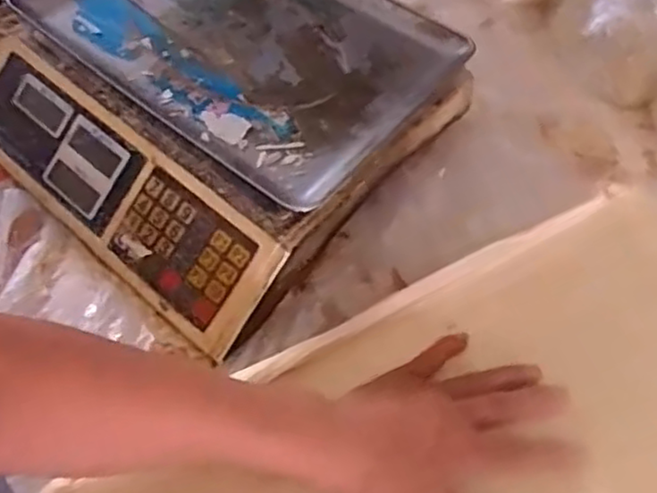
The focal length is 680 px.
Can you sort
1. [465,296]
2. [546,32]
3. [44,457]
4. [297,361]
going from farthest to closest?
[546,32]
[465,296]
[297,361]
[44,457]

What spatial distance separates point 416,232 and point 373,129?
103 mm

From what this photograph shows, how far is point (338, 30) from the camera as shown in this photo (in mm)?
562

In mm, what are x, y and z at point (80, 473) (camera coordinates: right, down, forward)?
(-129, 116, 354)

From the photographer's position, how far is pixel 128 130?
1.691 feet

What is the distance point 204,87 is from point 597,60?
397mm

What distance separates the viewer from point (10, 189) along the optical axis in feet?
1.816

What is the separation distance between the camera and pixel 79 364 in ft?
1.145

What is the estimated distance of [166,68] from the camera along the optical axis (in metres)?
0.522

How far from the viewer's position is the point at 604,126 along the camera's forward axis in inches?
26.18

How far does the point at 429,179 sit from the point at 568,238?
11.3 cm

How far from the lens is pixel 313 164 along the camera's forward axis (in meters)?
0.480

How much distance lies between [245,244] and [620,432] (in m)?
0.275

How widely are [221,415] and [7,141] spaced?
13.04 inches

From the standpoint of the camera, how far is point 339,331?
467 millimetres

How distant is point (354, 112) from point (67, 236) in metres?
0.252

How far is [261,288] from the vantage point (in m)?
0.474

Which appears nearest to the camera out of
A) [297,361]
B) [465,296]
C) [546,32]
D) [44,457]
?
[44,457]

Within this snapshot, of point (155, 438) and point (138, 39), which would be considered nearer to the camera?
point (155, 438)

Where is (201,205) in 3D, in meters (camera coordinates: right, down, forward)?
(-0.094, -0.030, 0.492)

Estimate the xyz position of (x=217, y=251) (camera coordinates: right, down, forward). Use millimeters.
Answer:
(-80, 3, 484)

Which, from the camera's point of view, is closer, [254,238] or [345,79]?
[254,238]

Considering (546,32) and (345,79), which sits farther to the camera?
(546,32)
